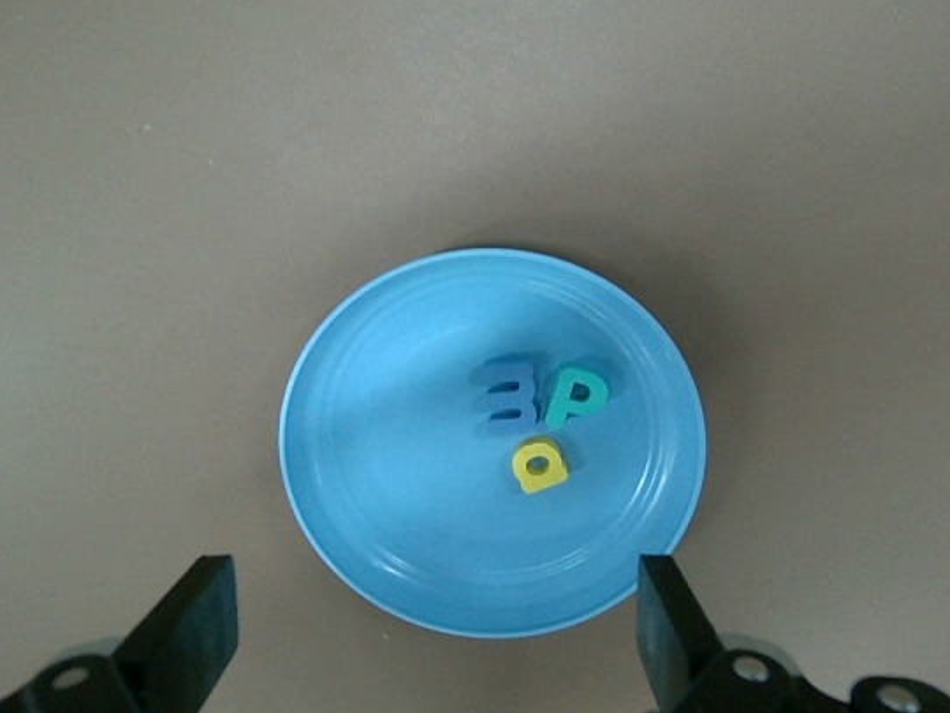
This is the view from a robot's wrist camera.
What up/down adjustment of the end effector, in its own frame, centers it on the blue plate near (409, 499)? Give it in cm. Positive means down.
4.7

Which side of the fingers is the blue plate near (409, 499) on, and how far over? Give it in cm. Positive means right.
-2.7

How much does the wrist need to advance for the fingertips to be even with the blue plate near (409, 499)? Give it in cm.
17.4

